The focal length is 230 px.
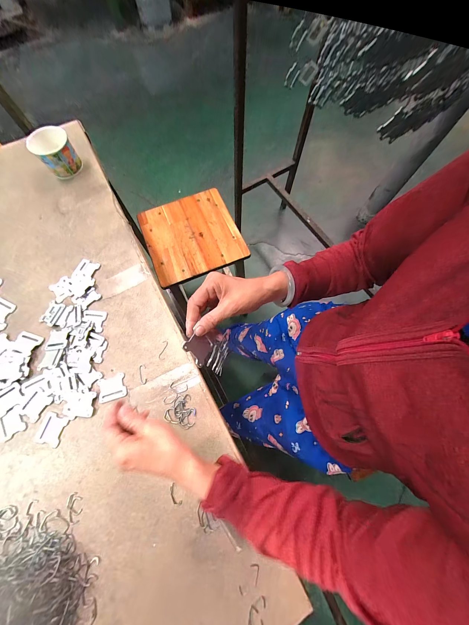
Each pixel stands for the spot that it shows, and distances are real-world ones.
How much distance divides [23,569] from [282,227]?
153.2cm

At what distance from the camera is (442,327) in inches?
7.93

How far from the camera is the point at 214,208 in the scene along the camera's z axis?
76.6 centimetres

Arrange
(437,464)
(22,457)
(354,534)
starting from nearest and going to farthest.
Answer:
(437,464) < (354,534) < (22,457)

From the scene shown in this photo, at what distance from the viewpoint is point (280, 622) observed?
32.9cm

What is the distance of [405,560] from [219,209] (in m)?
0.82

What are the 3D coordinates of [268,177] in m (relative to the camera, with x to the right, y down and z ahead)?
(0.183, -0.723, 1.226)

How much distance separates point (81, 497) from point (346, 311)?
1.864 ft

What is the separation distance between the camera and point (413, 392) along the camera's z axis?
0.21 meters

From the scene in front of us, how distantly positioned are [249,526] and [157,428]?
0.15 m

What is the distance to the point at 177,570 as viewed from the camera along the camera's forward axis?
351 millimetres

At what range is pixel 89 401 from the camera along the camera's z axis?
421 mm

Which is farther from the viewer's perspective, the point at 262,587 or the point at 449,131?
the point at 449,131

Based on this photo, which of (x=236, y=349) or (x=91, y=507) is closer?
(x=91, y=507)

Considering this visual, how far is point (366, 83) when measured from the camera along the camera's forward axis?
1.874 ft

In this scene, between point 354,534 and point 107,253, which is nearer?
point 354,534

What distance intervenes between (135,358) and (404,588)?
44.6 cm

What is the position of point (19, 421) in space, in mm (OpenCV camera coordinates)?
(-393, 199, 418)

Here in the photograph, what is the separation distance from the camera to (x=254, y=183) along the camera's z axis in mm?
1227

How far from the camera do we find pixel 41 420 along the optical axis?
417 millimetres

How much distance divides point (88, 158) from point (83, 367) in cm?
55.7

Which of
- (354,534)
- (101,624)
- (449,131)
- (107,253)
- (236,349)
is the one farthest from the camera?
(449,131)

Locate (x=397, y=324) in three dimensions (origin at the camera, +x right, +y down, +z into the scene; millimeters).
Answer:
(168, 12, 236)
